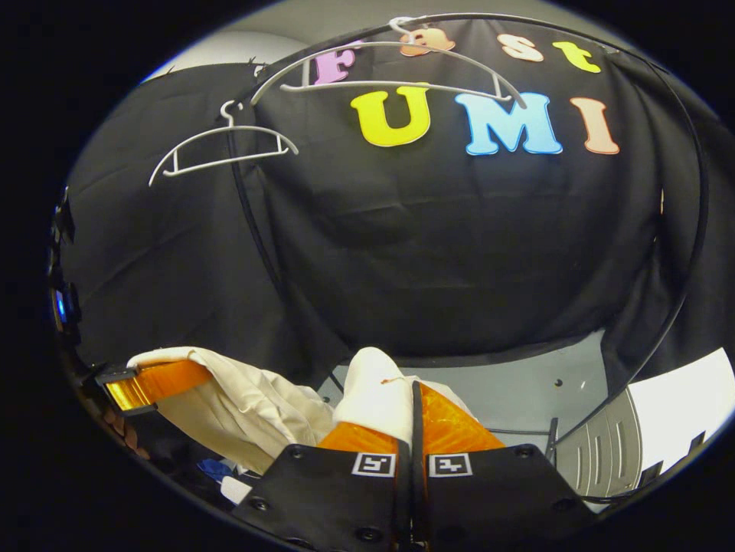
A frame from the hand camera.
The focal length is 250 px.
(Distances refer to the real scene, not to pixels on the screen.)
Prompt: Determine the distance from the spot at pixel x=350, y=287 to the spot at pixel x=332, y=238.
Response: 25.7 cm.

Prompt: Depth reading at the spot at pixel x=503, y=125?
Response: 57.4 cm.

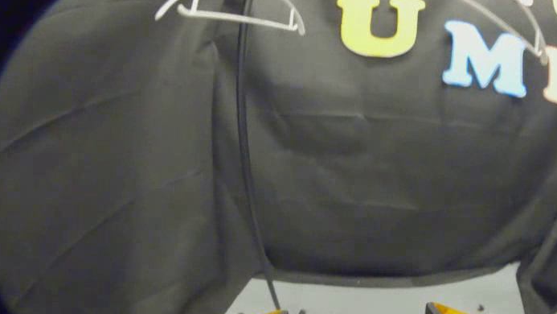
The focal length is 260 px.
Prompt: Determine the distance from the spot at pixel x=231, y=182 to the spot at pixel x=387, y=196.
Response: 71.5 cm.

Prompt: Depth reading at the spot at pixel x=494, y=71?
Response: 69.0 cm.

